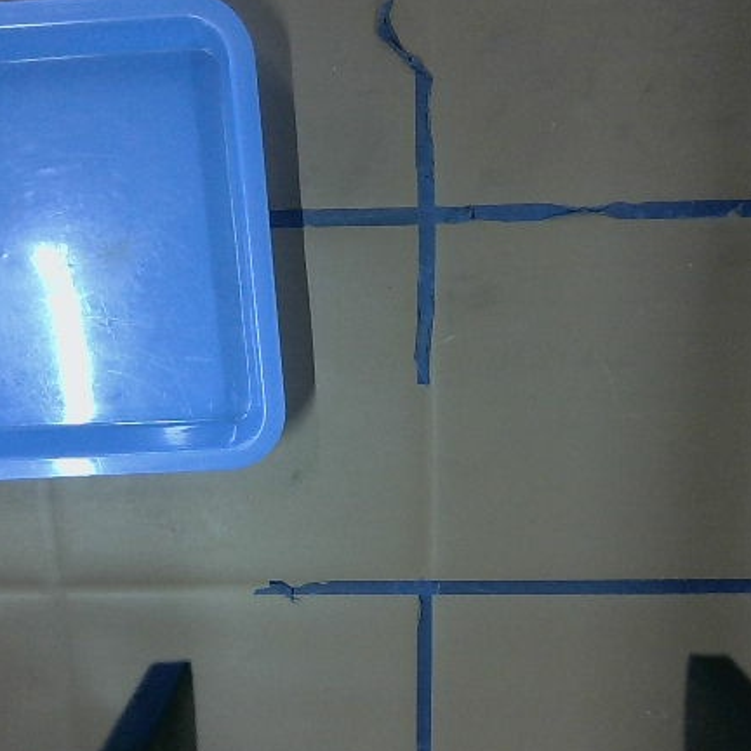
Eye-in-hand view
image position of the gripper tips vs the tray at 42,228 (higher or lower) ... lower
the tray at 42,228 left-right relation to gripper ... left
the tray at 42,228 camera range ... 0.480 meters
